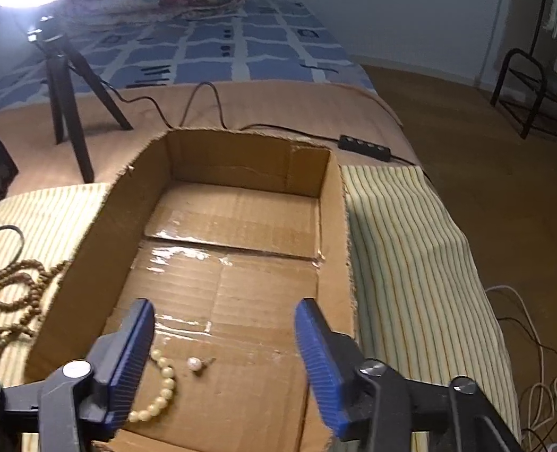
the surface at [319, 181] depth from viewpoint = 30.6 cm
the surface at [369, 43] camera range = 146.4 cm
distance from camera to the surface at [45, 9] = 22.1 cm
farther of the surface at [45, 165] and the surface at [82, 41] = The surface at [82, 41]
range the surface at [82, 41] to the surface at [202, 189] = 88.6 cm
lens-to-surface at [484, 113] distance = 134.9 cm
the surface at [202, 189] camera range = 31.3 cm
